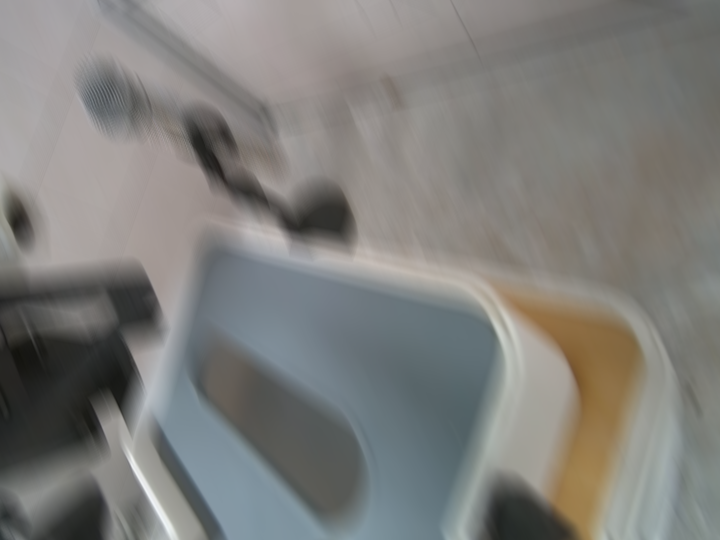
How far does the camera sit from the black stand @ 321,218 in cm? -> 54.5 centimetres
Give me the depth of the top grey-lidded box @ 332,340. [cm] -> 14.5 centimetres
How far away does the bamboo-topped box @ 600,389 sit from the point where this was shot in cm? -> 14.3 centimetres
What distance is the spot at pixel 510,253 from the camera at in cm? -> 39.7 centimetres
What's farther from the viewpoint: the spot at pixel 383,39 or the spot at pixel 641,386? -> The spot at pixel 383,39
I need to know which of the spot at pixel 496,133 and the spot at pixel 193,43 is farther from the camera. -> The spot at pixel 193,43
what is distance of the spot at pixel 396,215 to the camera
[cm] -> 48.9 centimetres
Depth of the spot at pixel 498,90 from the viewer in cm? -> 45.4 centimetres
